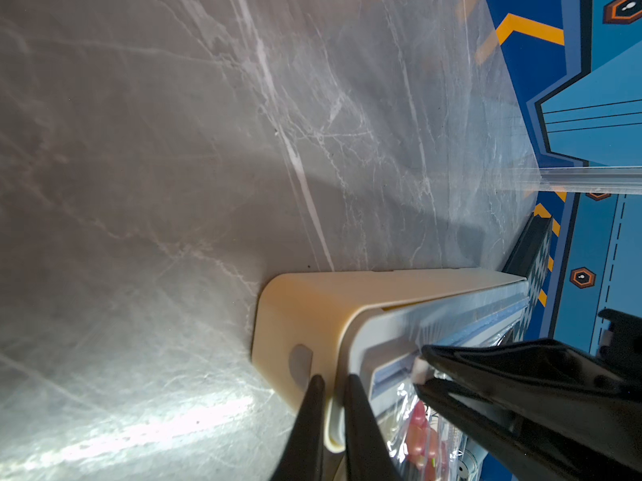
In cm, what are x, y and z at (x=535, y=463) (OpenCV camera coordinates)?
(7.9, 7.6, 9.5)

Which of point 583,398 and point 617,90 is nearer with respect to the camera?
point 583,398

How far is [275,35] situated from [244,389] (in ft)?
0.526

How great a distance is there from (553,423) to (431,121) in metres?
0.210

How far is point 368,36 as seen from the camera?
0.163 m

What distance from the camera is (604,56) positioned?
329 mm

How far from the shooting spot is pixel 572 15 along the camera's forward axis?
293 mm

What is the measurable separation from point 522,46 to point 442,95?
238mm

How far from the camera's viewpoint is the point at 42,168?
83 millimetres

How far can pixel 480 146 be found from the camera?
31.7 centimetres

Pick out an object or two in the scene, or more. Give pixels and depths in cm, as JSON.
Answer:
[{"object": "small white slider", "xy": [419, 370], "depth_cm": 12.7}, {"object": "cream dispenser box", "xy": [306, 316], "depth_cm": 11.3}]

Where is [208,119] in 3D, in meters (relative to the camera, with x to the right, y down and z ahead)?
(-0.044, -0.045, 0.110)

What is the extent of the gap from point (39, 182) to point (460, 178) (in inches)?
12.42

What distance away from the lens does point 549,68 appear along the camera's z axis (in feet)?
1.207

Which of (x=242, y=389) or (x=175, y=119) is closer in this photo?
(x=175, y=119)

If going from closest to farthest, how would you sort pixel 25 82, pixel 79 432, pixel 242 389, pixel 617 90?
pixel 25 82, pixel 79 432, pixel 242 389, pixel 617 90

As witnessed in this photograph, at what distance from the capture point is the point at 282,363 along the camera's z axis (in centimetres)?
12.1

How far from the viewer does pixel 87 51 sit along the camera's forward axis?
0.279 ft
